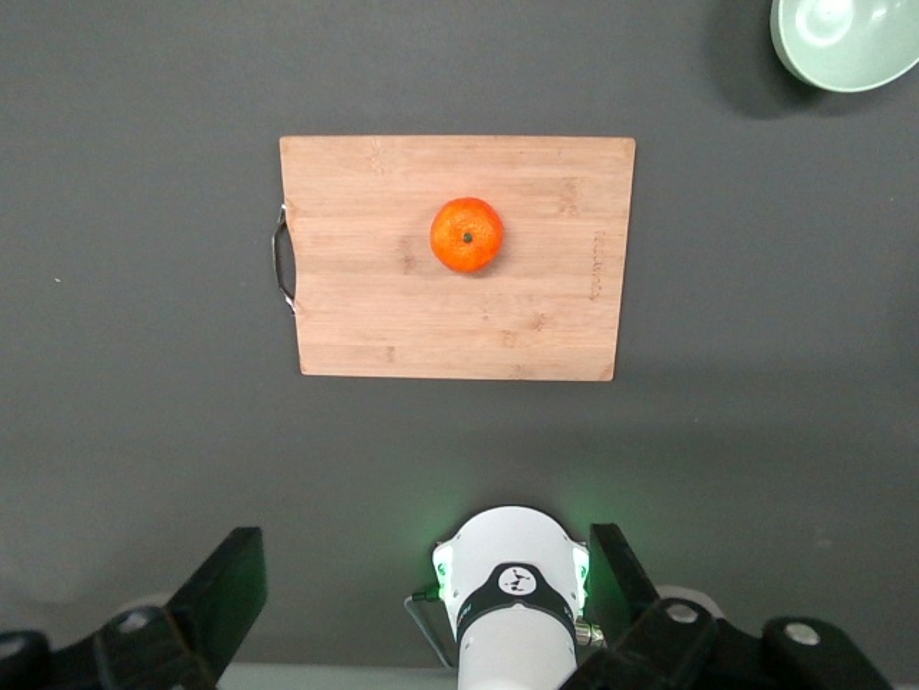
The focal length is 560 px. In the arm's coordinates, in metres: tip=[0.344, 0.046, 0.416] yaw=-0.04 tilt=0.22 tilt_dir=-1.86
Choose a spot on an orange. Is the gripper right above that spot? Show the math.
Orange: at (467, 229)
Going straight down, the gripper lands at: (475, 290)
Error right in the image ≈ -0.005 m
Error up in the image ≈ 0.066 m
Image right, in the arm's axes = (cos(yaw), sin(yaw)) = (cos(-0.04), sin(-0.04)) = (0.999, -0.040)
Image up, in the arm's axes = (-sin(yaw), cos(yaw)) = (0.040, 0.999)
Move = error right × image right + error up × image up = -0.005 × (0.999, -0.040) + 0.066 × (0.040, 0.999) = (-0.002, 0.066) m
Target = tip + move = (0.344, 0.046) + (-0.002, 0.066) = (0.342, 0.112) m
Length of the move = √((-0.002)² + 0.066²) = 0.066 m
Lined up (within 0.02 m)? 0.066 ≥ 0.02, so no
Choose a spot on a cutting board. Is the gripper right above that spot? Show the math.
Cutting board: at (381, 309)
Going straight down, the gripper lands at: (475, 290)
Error right in the image ≈ -0.096 m
Error up in the image ≈ -0.019 m
Image right, in the arm's axes = (cos(yaw), sin(yaw)) = (cos(-0.04), sin(-0.04)) = (0.999, -0.040)
Image up, in the arm's axes = (-sin(yaw), cos(yaw)) = (0.040, 0.999)
Move = error right × image right + error up × image up = -0.096 × (0.999, -0.040) + (-0.019) × (0.040, 0.999) = (-0.097, -0.015) m
Target = tip + move = (0.344, 0.046) + (-0.097, -0.015) = (0.247, 0.031) m
Length of the move = √((-0.097)² + (-0.015)²) = 0.098 m
Lined up (within 0.02 m)? 0.098 ≥ 0.02, so no
